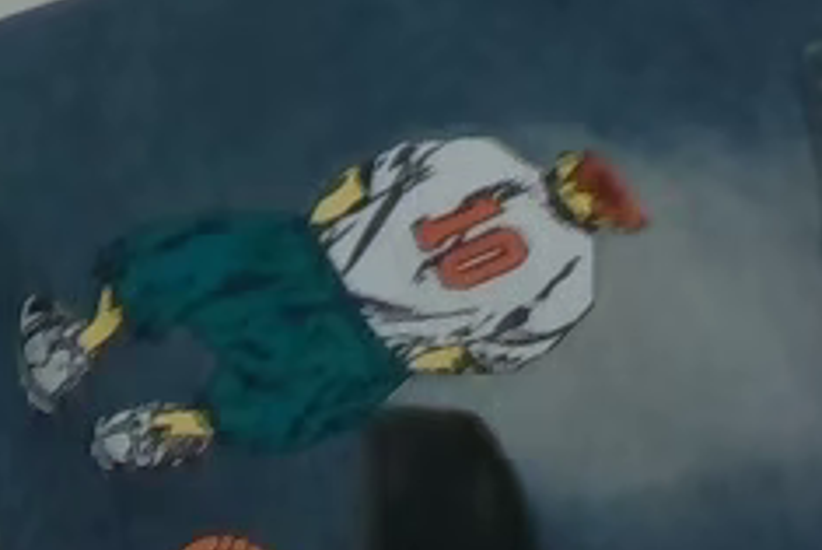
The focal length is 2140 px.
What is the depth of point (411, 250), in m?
0.508
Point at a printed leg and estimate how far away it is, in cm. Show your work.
Pixel: (145, 436)
Edges: (96, 436), (211, 436)
Span in pixels = 211 - 96 = 115 px
True span ≈ 2.5 cm
Depth = focal length * true span / span in pixels = 2140 * 2.5 / 115 = 46.5 cm
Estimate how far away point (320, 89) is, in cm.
53.1
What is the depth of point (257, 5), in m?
0.544
